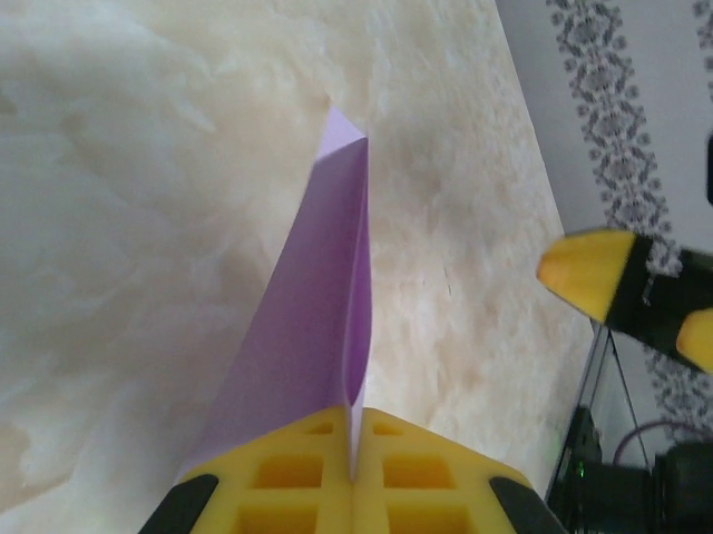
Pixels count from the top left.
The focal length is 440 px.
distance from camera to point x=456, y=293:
0.320 meters
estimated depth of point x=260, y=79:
0.210 meters
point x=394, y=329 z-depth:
0.257 meters
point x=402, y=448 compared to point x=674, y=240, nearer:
Point x=402, y=448
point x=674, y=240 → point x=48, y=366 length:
0.674 meters
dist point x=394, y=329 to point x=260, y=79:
0.152 meters
